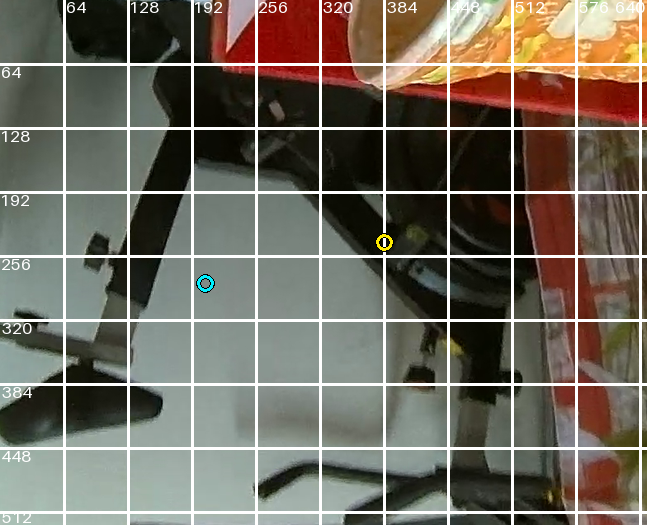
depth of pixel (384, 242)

102.0 cm

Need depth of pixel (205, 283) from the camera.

116.9 cm

